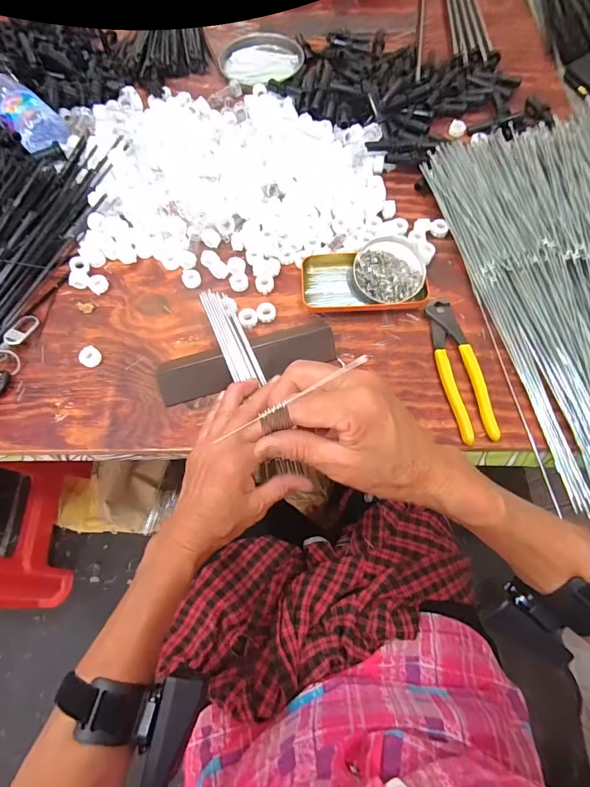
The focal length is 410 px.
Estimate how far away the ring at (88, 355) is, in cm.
46.9
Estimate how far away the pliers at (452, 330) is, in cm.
44.9
